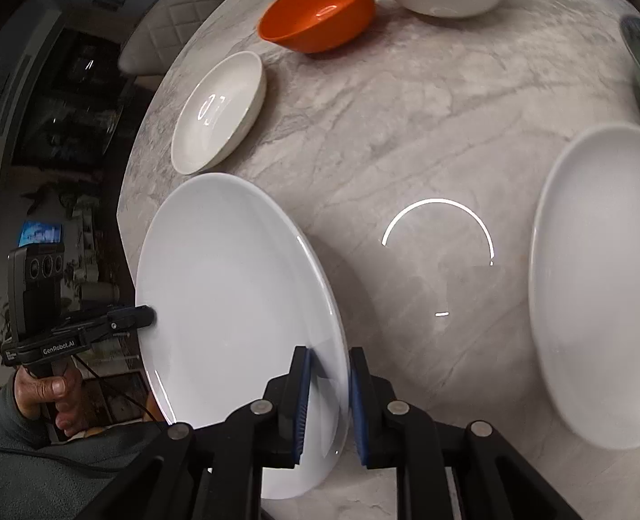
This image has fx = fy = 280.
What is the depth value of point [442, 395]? roughly 5.2 inches
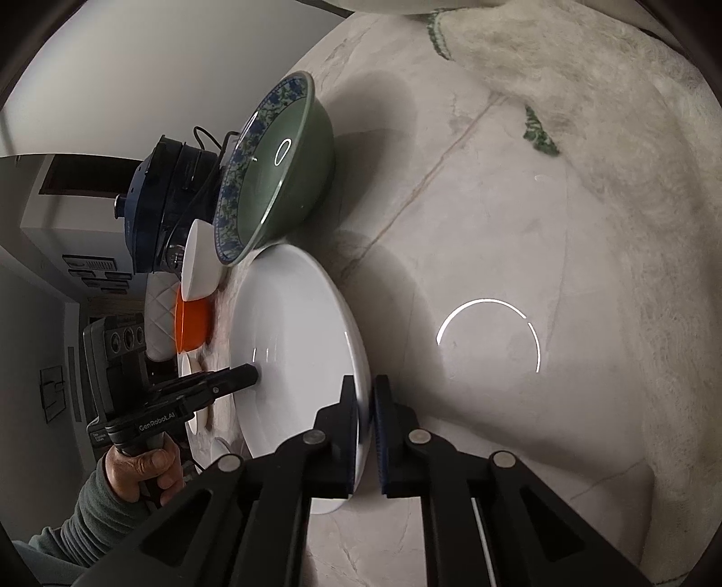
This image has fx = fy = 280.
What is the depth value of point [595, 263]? roughly 2.7 inches
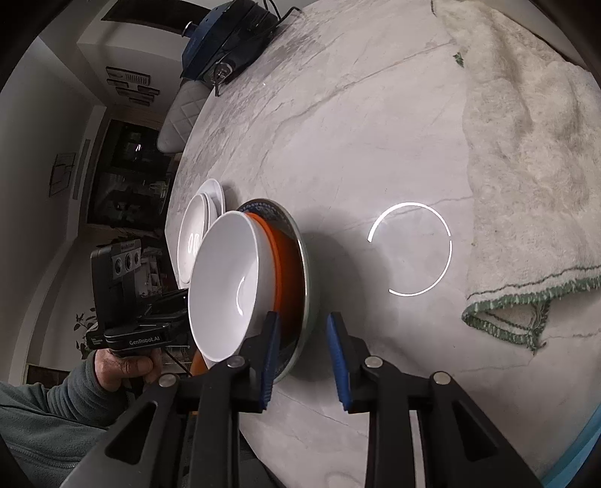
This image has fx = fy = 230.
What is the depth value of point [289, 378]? roughly 7.8 inches
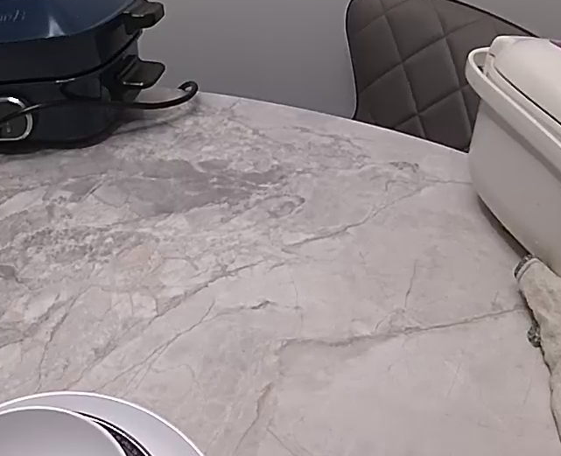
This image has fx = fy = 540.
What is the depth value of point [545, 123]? roughly 16.6 inches
